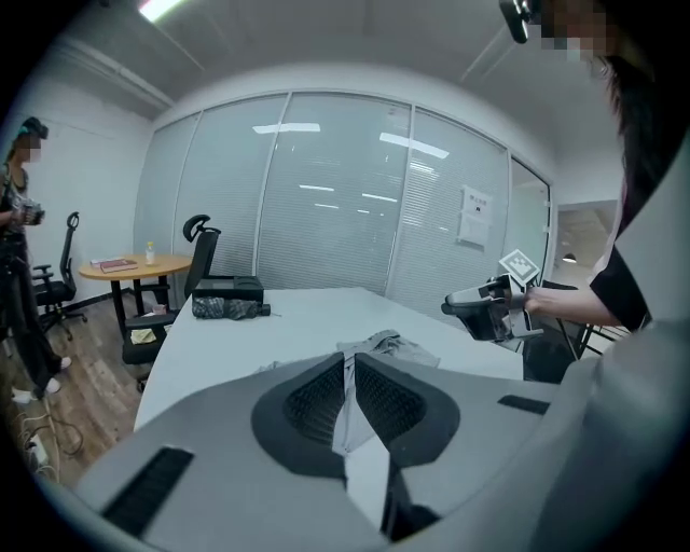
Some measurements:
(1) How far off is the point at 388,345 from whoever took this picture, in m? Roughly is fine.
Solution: 0.45 meters
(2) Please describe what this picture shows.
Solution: A wide-angle view from a gripper shows a white table with crumpled grey fabric on it in an office with glass partitions, where one person stands at the left and another at the right operates a handheld device.
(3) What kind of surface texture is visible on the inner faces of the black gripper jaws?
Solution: The inner faces have a raised, grid-like texture.
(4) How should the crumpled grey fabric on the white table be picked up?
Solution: Pinch a fold of the fabric gently between the jaws and lift it slowly so that it does not snag.
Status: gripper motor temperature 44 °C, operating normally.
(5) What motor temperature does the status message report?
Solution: 44 °C
